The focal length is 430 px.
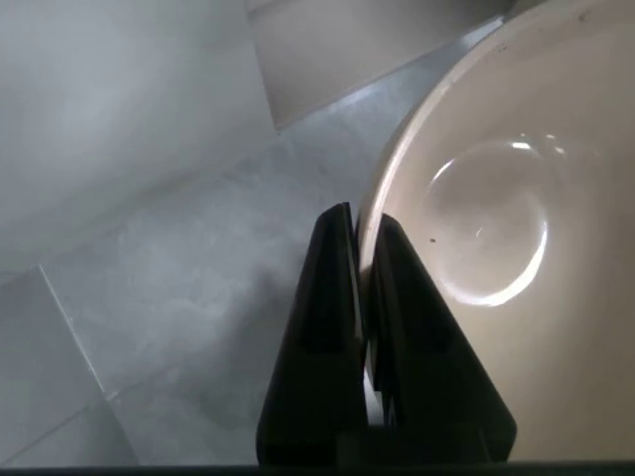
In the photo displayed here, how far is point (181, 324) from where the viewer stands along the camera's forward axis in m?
0.712

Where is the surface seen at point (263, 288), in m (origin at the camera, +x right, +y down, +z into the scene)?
(-0.089, 0.085, 0.722)

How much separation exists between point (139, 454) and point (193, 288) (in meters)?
0.291

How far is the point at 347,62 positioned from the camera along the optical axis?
24.63 inches

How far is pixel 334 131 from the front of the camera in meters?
0.738

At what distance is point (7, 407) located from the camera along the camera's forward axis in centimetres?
54.7

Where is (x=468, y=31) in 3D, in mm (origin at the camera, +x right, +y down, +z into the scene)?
(226, -309, 642)

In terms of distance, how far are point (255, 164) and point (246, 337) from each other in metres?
0.289

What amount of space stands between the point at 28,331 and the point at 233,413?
0.333 m

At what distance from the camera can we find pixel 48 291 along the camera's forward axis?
27.01 inches

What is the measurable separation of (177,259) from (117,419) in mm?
282

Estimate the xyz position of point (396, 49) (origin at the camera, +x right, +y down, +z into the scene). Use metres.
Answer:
(0.115, -0.276, 0.632)

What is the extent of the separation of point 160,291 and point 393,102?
506 millimetres

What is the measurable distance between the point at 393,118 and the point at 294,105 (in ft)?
0.683

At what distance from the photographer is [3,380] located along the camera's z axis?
1.829 feet

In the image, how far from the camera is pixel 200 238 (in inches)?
28.06

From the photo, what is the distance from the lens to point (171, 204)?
27.85 inches

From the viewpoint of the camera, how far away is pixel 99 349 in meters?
0.702
